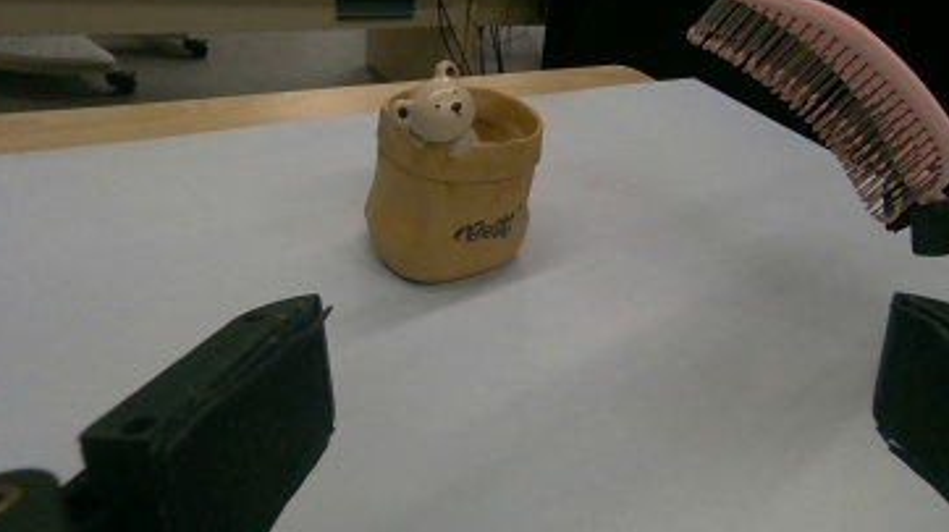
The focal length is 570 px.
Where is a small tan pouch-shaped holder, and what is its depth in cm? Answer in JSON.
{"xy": [446, 216], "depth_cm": 26.3}
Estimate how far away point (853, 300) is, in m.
0.357
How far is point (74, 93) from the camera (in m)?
1.524
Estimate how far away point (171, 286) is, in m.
0.255
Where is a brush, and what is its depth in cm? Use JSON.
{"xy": [787, 38], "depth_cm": 20.7}
